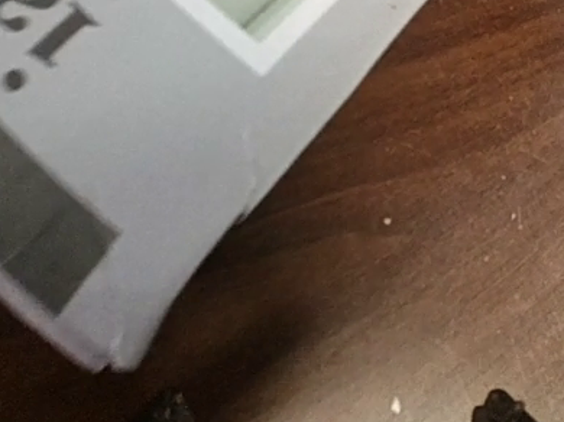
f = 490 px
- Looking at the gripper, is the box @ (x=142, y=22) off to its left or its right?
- left
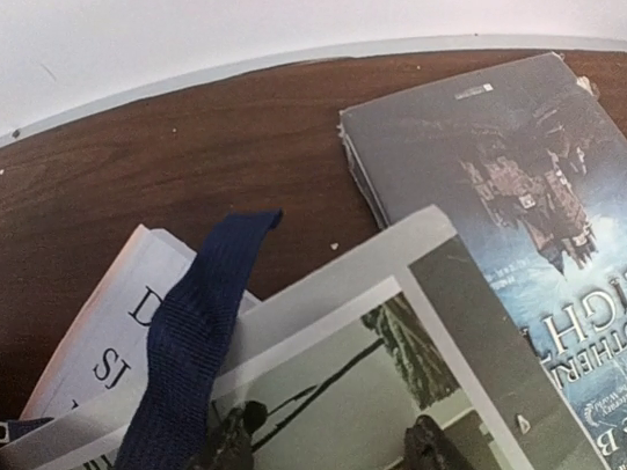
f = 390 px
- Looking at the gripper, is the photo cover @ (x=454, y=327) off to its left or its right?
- right
